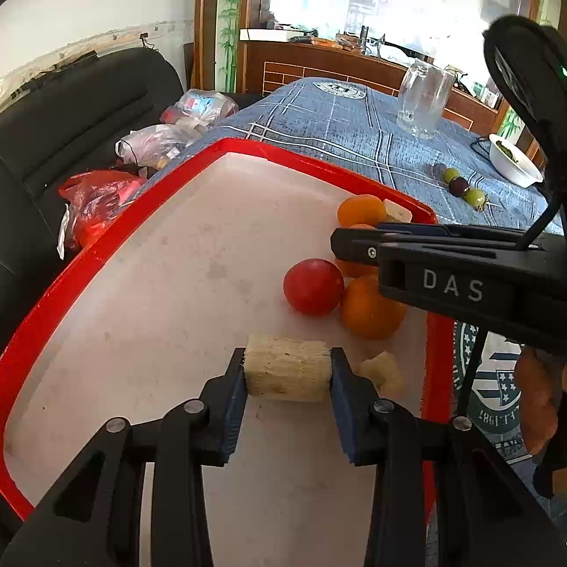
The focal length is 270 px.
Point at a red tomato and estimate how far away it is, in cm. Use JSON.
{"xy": [314, 286], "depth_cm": 13.2}
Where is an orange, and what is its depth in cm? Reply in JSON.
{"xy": [371, 311], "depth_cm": 12.7}
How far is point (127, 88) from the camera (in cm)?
64.4
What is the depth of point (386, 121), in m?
0.407
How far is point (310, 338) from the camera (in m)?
0.141
